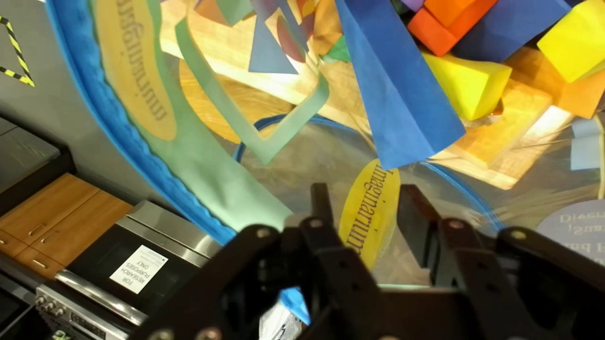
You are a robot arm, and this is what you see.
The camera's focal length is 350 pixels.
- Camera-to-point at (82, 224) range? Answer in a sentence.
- In this image, the depth of the point at (82, 224) is roughly 2098 millimeters.
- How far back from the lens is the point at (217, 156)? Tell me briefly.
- The camera depth at the point at (217, 156) is 202 millimeters.
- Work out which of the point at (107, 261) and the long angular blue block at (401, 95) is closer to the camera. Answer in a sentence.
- Of the point at (107, 261) and the long angular blue block at (401, 95), nearest the camera position is the long angular blue block at (401, 95).
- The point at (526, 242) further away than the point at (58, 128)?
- no
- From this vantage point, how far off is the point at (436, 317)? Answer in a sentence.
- The z-distance from the camera to the point at (436, 317) is 85 millimeters.
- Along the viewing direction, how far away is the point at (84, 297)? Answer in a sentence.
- Along the camera's viewing axis, the point at (84, 297) is 1783 millimeters out.
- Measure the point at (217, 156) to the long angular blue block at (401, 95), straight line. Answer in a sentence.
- Measured in 3D, the distance from the point at (217, 156) to the long angular blue block at (401, 95) is 135 millimeters.
